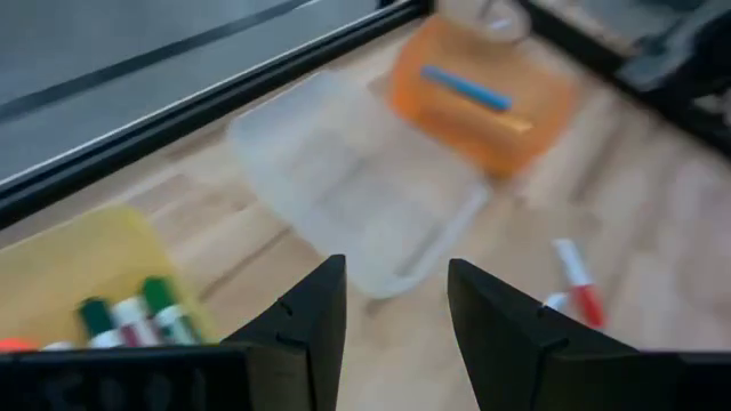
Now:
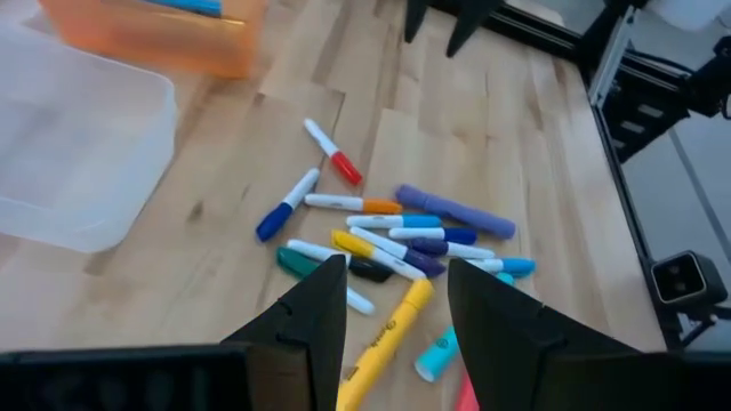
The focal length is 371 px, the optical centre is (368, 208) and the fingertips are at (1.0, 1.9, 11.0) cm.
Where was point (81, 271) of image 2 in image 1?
[360, 309]
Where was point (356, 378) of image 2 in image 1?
out of view
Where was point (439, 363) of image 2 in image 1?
out of view
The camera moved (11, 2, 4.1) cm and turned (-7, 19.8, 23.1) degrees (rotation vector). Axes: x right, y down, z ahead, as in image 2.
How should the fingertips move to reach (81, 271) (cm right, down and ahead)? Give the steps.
In image 1: (360, 309)
Lens distortion: small
With the camera's turn undone = (360, 309) rotated by (7, -19.8, -23.1) degrees = (265, 287)
Shift in x = 265 - 81 = 184 px
Pixels from centre = 265 - 368 = -103 px
Depth = (focal length * move right - pixels from centre * move ahead) / shift = (371 * 11 - (-103) * 4.1) / 184 = (4081 - (-422.3)) / 184 = 4503.3 / 184 = 24.5 cm
Right of the camera ~ -19.2 cm
Down from the camera ~ 4.2 cm
From the fingertips = (right, down, depth) - fingertips = (-19.2, 4.2, 24.5) - (1.0, 1.9, 11.0) = (-20.2, 2.3, 13.5) cm
Between the fingers? no
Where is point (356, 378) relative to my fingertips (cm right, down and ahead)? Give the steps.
In image 1: out of view, so can't triangulate
Depth by eye ~ 24.0 cm
Right of the camera = (x - centre x) * depth / focal length = (356 - 368) * 24.0 / 371 = -0.8 cm
Down from the camera = (y - centre y) * depth / focal length = (378 - 208) * 24.0 / 371 = 11.0 cm
From the fingertips = (right, down, depth) - fingertips = (-0.8, 11.0, 24.0) - (1.0, 1.9, 11.0) = (-1.8, 9.1, 13.0) cm
Between the fingers? no
